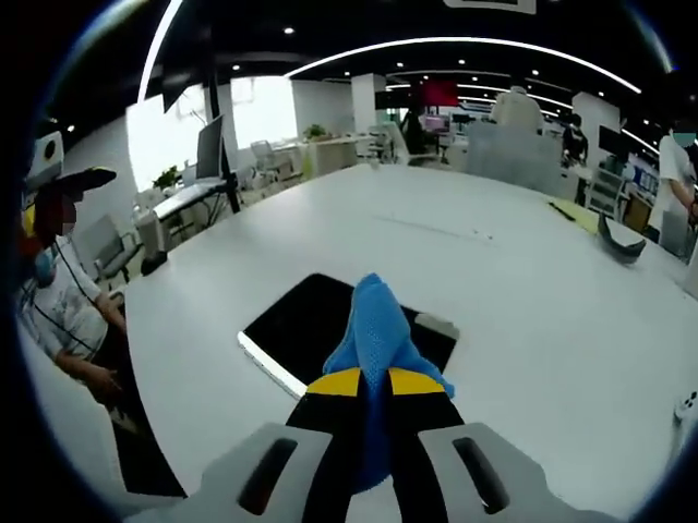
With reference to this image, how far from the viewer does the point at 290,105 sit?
4371 millimetres

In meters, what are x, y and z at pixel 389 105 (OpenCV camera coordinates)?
(0.432, -2.713, 3.125)

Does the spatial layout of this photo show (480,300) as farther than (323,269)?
No

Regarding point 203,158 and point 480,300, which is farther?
point 203,158

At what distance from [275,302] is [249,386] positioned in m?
0.135

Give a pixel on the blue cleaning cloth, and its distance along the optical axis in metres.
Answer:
[375, 327], 0.123 metres

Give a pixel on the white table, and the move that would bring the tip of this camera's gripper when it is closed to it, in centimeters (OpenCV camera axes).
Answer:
(524, 316), offset (20.3, 1.0, 12.2)

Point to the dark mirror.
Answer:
(327, 327)

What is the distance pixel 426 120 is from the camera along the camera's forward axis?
2.479 meters

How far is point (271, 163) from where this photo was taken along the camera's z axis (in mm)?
3605

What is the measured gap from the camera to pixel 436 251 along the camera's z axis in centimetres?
39.2

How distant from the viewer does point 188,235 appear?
2.649 meters

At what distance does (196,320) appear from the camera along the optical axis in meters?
0.282

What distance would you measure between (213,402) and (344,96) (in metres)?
7.268

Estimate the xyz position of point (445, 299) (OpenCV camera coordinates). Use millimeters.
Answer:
(110, 43, 295)

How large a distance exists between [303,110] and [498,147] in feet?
18.244

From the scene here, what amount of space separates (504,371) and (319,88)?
676.2 centimetres

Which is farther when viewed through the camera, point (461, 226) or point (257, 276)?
point (461, 226)

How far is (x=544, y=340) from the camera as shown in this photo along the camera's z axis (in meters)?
0.212

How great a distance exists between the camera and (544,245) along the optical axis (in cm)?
38.8
